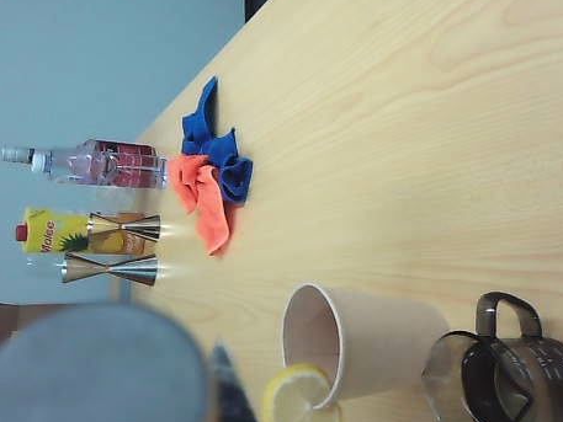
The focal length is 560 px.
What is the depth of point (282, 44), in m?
0.645
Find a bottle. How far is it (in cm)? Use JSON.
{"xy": [97, 160], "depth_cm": 100.7}
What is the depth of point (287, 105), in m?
0.616
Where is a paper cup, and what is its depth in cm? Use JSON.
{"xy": [371, 341], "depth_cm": 33.5}
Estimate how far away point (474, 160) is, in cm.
36.7
